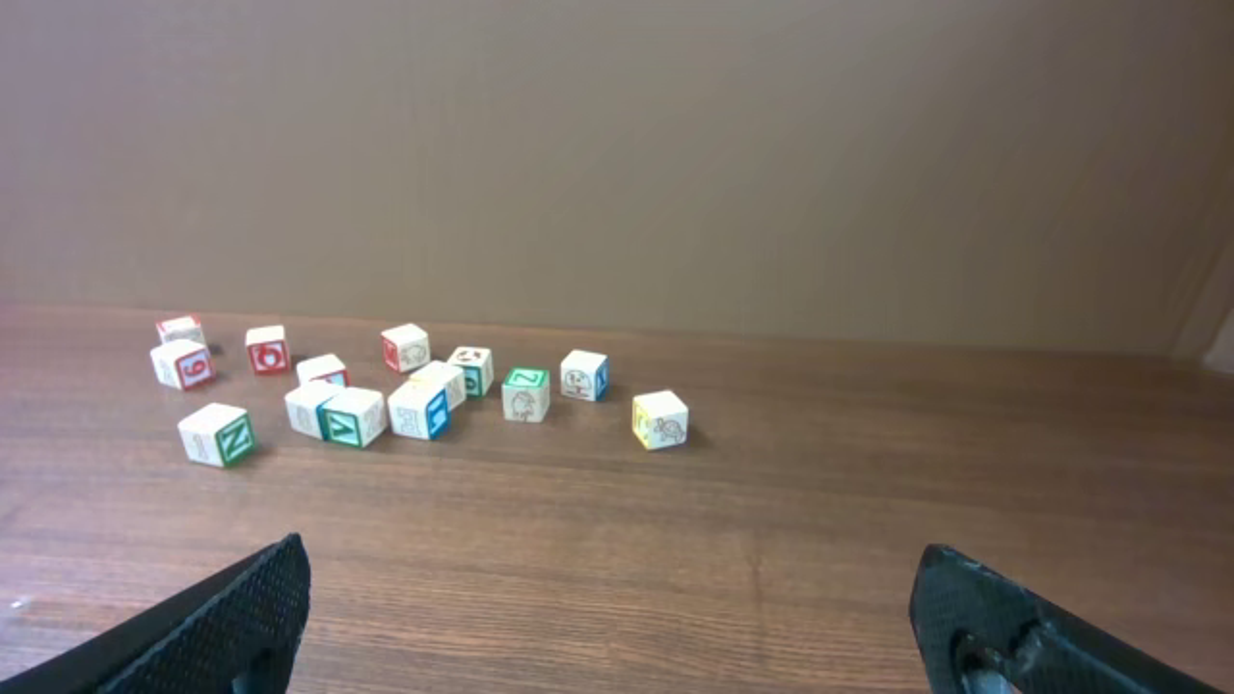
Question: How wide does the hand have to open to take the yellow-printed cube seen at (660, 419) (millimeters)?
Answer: 44 mm.

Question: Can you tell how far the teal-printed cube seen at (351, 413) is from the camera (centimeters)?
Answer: 43.3 cm.

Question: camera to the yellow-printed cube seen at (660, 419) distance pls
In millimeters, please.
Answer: 441 mm.

